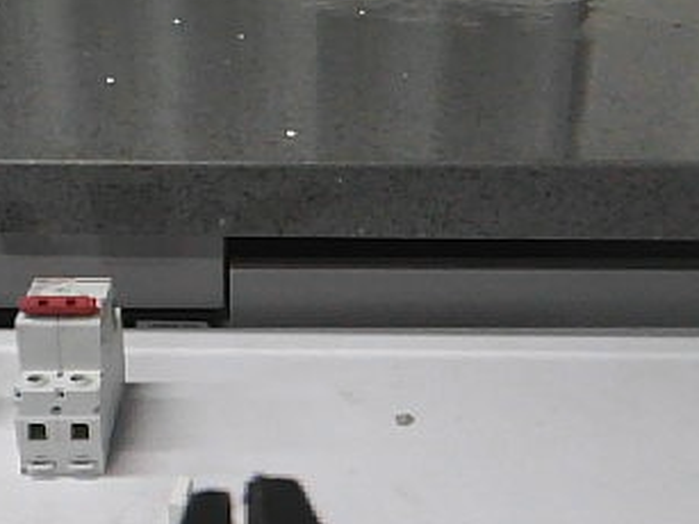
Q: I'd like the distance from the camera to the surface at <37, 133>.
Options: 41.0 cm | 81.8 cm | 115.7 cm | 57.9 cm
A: 57.9 cm
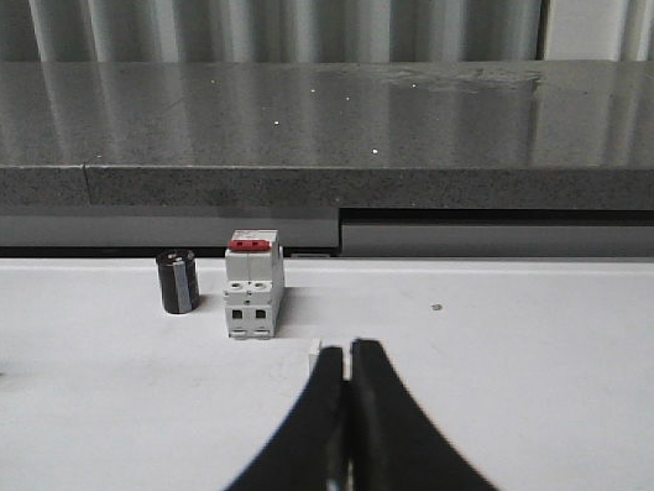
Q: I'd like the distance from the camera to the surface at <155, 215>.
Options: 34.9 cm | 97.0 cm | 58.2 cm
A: 58.2 cm
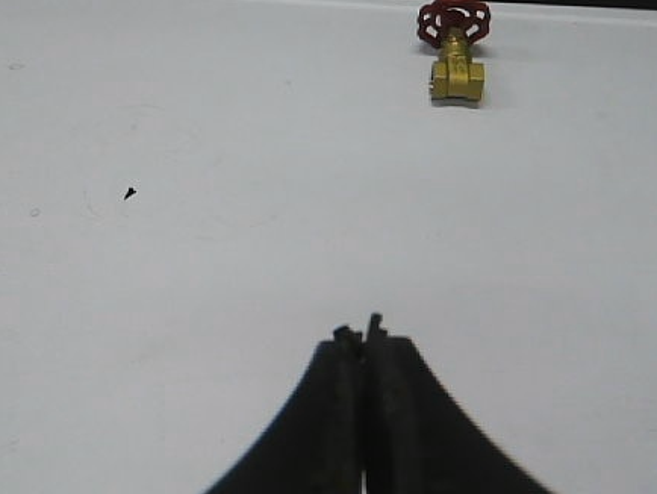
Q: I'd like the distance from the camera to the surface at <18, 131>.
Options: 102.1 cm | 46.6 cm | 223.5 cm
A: 46.6 cm
